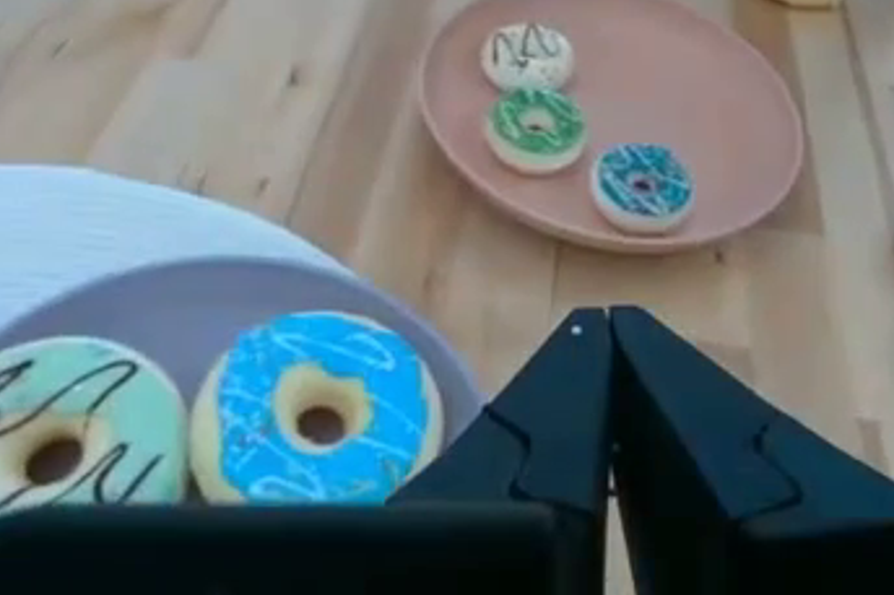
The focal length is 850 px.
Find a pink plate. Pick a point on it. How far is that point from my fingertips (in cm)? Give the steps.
Where the fingertips would meet: pixel (614, 350), depth ≈ 11.0 cm
Pink plate: pixel (671, 87), depth ≈ 46.7 cm
Forward = object depth - fingertip depth = 46.7 - 11.0 = 35.7 cm
Right of the fingertips ≈ 6.5 cm
Down from the fingertips ≈ -8.4 cm
Total distance = sqrt(forward^2 + right^2 + down^2) = sqrt(35.7^2 + 6.5^2 + (-8.4)^2) = 37.2 cm
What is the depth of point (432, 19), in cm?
48.6
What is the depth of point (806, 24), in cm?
54.5
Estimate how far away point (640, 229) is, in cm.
38.4
